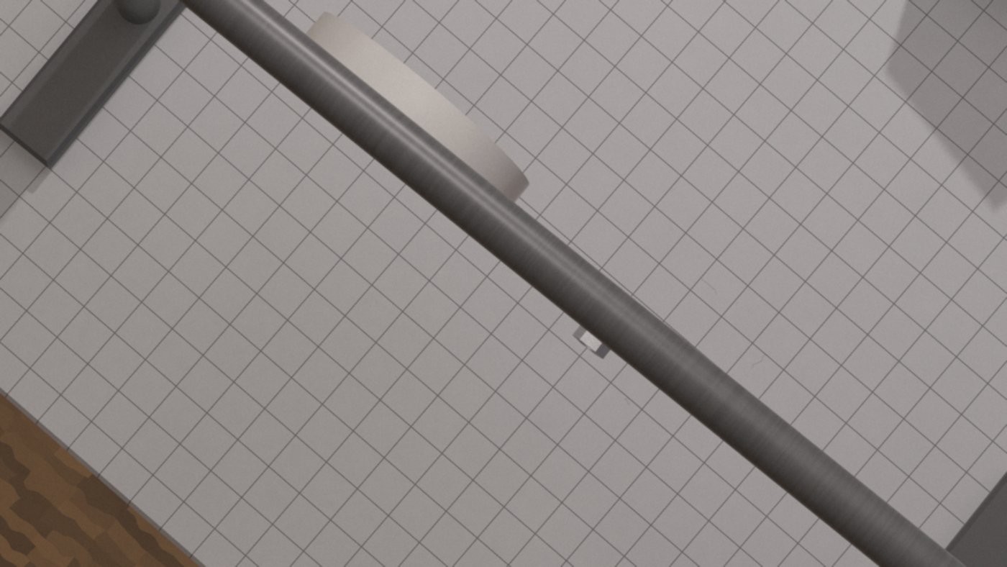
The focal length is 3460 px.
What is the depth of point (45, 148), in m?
1.488
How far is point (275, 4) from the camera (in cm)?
150.6
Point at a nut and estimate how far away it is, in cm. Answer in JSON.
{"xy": [590, 342], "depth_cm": 129.7}
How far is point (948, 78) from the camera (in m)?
1.503
